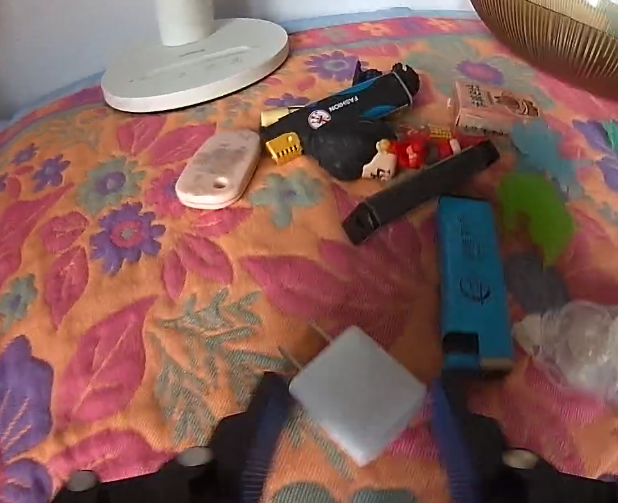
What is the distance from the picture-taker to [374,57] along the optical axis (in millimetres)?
288

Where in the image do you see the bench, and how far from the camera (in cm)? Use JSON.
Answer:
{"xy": [38, 251], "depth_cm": 17.2}

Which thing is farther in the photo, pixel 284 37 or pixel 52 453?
pixel 284 37

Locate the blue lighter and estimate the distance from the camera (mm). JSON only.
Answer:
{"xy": [472, 280], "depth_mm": 135}

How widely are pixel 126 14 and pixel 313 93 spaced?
0.25 meters

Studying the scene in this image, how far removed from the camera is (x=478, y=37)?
1.067ft

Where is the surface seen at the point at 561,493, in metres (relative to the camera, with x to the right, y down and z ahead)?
(0.048, 0.046, 0.054)

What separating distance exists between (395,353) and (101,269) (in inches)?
5.17

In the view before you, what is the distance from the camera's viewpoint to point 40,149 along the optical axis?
0.23m

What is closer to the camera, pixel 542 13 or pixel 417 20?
pixel 542 13

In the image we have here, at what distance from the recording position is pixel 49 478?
10.2 cm

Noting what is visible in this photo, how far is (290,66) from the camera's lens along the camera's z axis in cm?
28.0

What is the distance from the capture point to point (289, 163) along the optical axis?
0.653 feet

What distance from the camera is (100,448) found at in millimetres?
111

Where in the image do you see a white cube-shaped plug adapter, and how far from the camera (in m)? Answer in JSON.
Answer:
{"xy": [356, 402], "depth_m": 0.096}

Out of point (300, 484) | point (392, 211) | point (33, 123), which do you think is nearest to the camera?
point (300, 484)

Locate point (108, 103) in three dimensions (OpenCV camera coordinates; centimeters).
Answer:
(-15.8, -11.5, 26.4)

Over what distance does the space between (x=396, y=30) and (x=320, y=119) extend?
0.682ft

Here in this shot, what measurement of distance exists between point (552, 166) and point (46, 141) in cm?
32.9

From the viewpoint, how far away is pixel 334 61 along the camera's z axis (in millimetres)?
285
